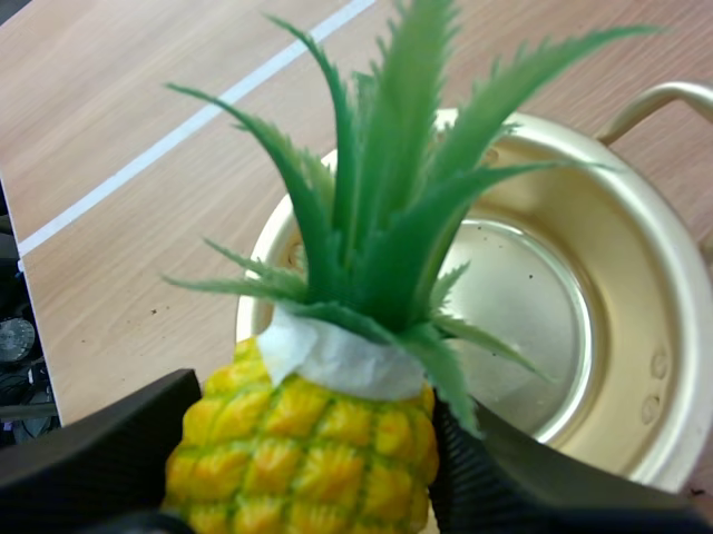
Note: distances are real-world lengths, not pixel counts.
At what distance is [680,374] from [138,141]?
34.3 centimetres

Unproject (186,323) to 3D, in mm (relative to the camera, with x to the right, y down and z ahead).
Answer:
(-108, 32, 268)

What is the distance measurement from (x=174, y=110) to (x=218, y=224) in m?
0.10

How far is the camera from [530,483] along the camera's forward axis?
6.1cm

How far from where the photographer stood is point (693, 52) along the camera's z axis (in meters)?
0.21

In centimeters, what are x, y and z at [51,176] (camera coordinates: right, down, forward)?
(-24.0, -7.4, 33.4)

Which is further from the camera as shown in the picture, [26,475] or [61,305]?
[61,305]

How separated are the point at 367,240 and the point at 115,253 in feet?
0.91

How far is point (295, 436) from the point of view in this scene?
0.08 metres

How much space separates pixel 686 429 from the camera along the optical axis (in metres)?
0.12

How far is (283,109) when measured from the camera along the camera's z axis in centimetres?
28.5

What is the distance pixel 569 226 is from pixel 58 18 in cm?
45.1

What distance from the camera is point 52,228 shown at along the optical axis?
32.1 centimetres

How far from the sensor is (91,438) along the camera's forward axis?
2.98 inches

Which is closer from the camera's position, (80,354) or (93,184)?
(80,354)

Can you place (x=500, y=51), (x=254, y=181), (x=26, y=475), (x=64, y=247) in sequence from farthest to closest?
(x=64, y=247) → (x=254, y=181) → (x=500, y=51) → (x=26, y=475)

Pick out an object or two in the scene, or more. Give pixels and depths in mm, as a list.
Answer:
- pineapple (303, 442): 76 mm

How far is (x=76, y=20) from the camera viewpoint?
14.48 inches
